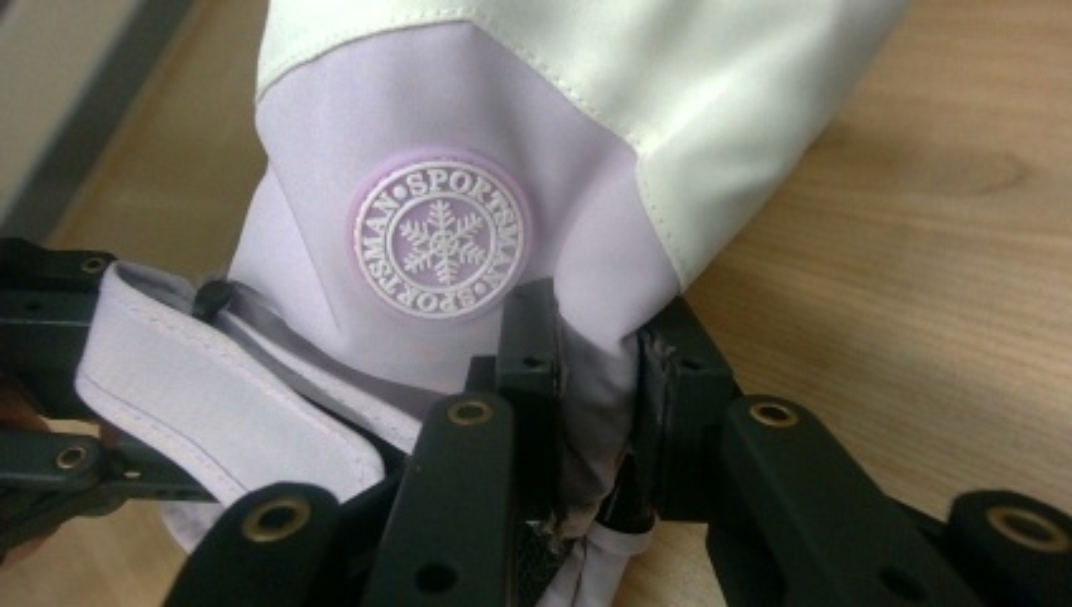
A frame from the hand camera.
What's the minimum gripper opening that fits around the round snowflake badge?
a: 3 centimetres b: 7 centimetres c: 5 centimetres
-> a
